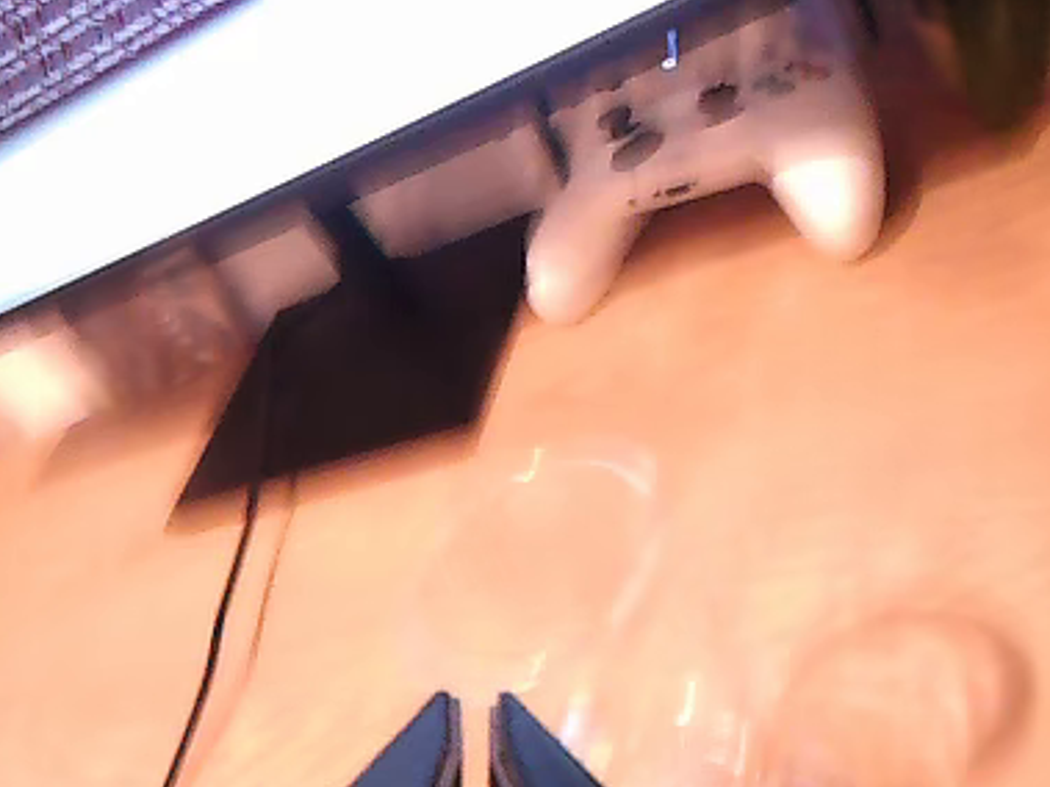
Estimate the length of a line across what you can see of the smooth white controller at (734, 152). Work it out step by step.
True size ≈ 13.8 cm
Opposite edges: (558, 192), (875, 121)
Size in pixels = √((875 - 558)² + (192 - 121)²) = 325 px
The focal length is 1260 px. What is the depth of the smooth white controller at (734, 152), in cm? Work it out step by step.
Distance from the camera = focal length × true size / size in pixels = 1260 × 13.8 / 325 = 53.5 cm
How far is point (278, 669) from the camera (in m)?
0.489
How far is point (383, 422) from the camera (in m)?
0.571
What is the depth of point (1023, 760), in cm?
29.6
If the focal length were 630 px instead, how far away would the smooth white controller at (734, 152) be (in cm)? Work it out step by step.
Distance from the camera = focal length × true size / size in pixels = 630 × 13.8 / 325 = 26.8 cm
